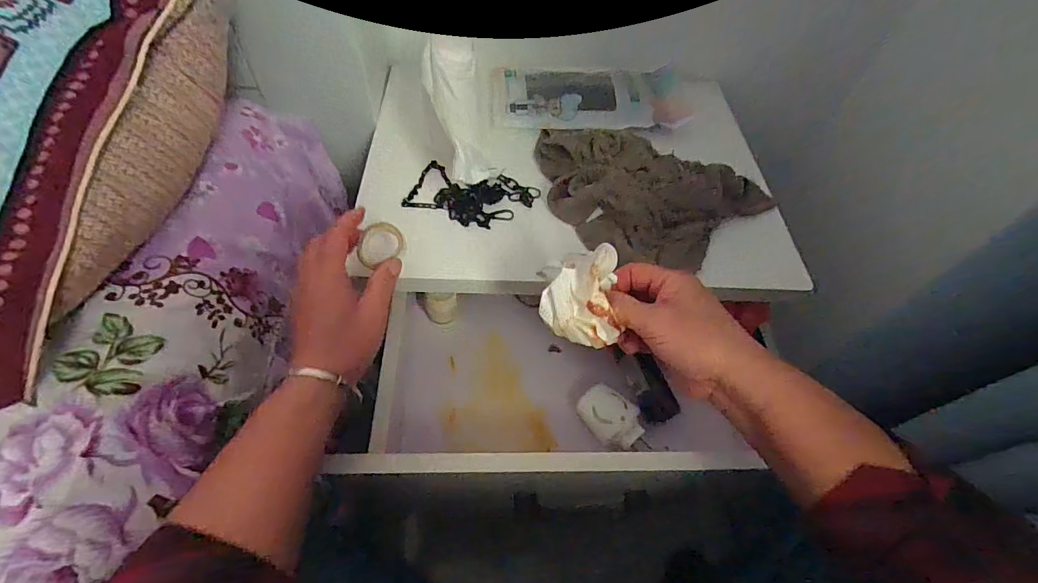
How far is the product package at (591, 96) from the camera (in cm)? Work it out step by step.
Edge pixels: (492, 100), (684, 98)
True size ≈ 24.7 cm
Size in the image = √((684 − 492)² + (100 − 98)²) = 192 px
Focal length ≈ 460 px
Distance from the camera = focal length × true size / size in the image = 460 × 24.7 / 192 = 59.2 cm
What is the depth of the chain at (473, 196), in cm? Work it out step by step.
Edge pixels: (413, 185), (530, 208)
True size ≈ 12.8 cm
Size in the image = √((530 − 413)² + (208 − 185)²) = 119 px
Distance from the camera = focal length × true size / size in the image = 460 × 12.8 / 119 = 49.5 cm
